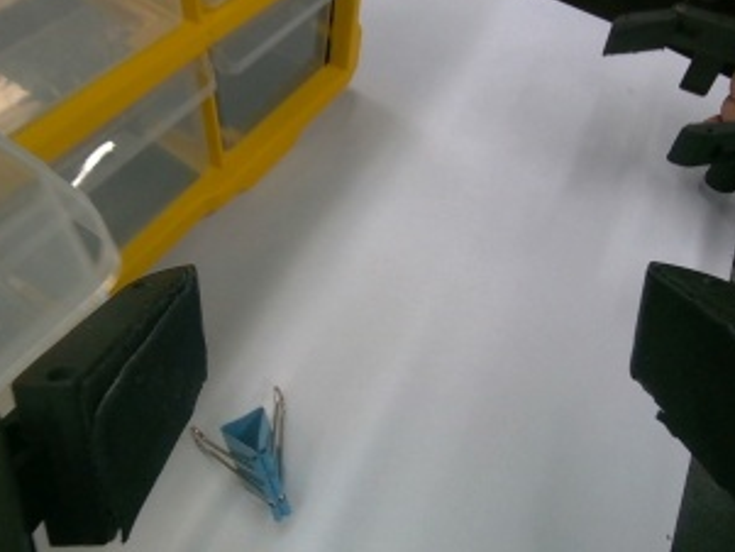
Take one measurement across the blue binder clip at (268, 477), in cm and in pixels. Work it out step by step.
True size ≈ 4.9 cm
Edge pixels: (239, 418), (287, 514)
Size in the image = √((287 - 239)² + (514 - 418)²) = 107 px
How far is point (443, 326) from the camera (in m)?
0.30
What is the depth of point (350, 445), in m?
0.26
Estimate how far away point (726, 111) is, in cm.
32.3
